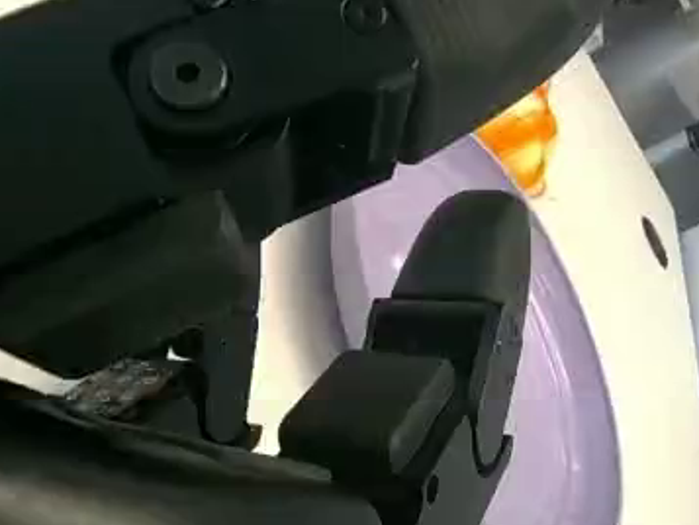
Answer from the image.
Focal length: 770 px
- camera range to pixel column 79, row 277: 6.4 centimetres
- greater camera distance (pixel column 425, row 192, pixel column 114, row 183): pixel column 425, row 192
- farther from viewpoint pixel column 512, row 132 vs pixel column 112, row 161: pixel column 512, row 132
- pixel column 18, row 98 depth (from camera): 6.3 centimetres
- est. distance pixel column 512, row 132 to pixel column 114, row 183: 40.2 centimetres
